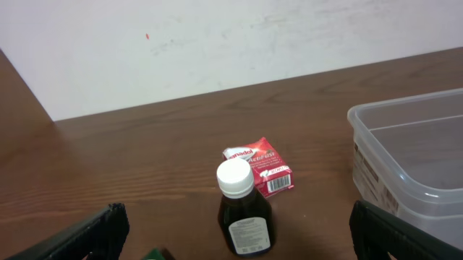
Prompt: where's the dark bottle relative to the fingertips? xyz in cm, axes x right, y down, z forward
Response: (1.1, 3.8, 11.1)

Prompt: Give me the position of the red packet, taking the gripper's closed fingertip point as the reference, in cm along the camera axes (x right, y down, z forward).
Response: (5.0, 1.8, 19.9)

